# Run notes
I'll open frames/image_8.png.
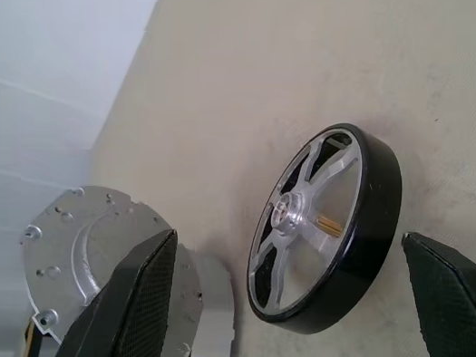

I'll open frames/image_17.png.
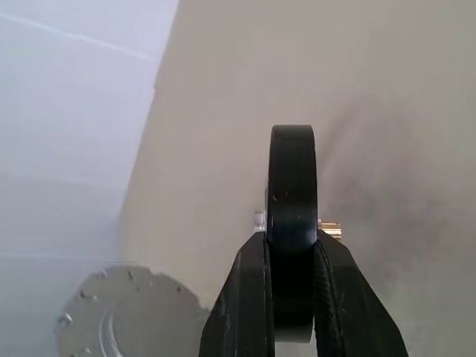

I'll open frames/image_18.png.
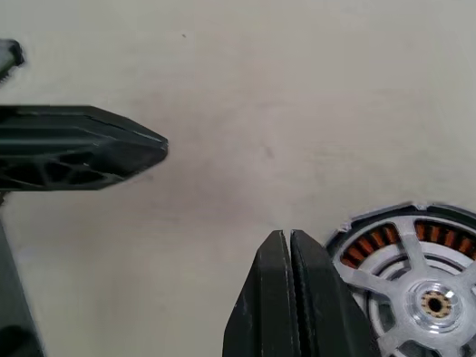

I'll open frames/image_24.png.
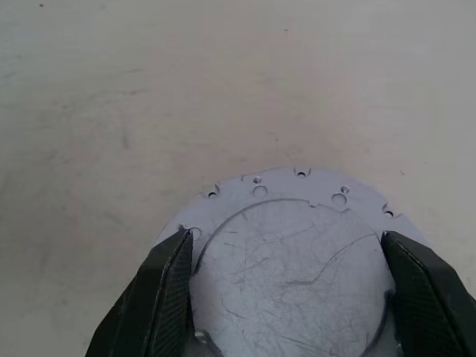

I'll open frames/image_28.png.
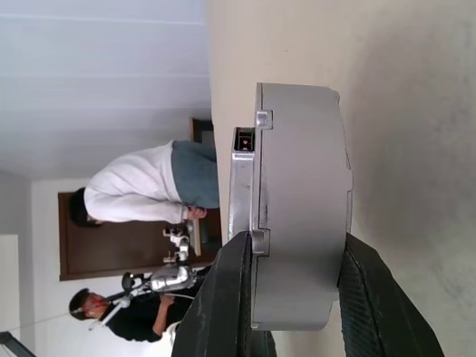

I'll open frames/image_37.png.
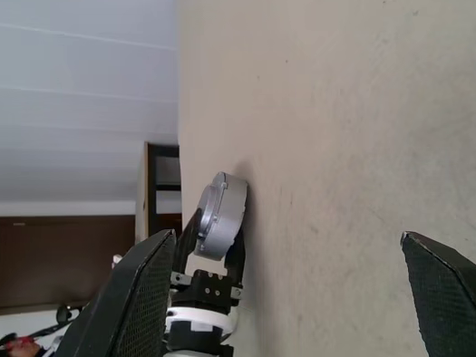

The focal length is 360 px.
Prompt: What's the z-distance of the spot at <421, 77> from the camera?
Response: ~16.0 cm

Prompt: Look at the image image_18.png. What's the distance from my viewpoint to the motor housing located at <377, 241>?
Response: ~14.0 cm

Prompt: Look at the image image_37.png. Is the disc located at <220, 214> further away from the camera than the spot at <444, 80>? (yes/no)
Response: Yes

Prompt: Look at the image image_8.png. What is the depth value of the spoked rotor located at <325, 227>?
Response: ~12.8 cm

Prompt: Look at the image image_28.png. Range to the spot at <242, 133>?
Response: ~10.7 cm

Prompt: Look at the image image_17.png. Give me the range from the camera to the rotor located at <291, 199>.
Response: ~8.9 cm

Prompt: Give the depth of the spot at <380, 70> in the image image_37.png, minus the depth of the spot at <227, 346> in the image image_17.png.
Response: 12.3 cm

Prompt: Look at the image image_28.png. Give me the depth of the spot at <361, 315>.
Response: ~7.2 cm

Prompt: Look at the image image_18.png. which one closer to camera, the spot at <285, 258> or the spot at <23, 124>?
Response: The spot at <285, 258>

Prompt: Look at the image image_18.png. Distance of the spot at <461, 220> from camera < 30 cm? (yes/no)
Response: Yes

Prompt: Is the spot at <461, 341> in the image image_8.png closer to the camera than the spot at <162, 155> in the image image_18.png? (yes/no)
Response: Yes

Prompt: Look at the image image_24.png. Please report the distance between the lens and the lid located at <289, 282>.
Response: ~9.1 cm

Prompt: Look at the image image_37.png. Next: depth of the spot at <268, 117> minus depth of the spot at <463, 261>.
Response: ~23.9 cm

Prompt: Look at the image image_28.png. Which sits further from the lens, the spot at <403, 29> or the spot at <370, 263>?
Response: The spot at <403, 29>

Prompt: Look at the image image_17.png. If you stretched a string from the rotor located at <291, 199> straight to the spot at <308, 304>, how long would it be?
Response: ~2.6 cm

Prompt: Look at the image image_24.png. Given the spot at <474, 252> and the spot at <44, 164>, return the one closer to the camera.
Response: The spot at <474, 252>

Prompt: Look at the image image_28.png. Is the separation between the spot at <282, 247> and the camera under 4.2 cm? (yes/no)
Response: No

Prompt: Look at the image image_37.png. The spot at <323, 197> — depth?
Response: ~23.0 cm

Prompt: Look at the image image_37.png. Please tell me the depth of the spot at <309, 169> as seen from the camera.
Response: ~24.8 cm

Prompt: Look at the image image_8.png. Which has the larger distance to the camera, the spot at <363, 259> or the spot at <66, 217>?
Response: The spot at <66, 217>

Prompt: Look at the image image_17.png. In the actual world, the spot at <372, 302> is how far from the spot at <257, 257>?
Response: ~2.6 cm

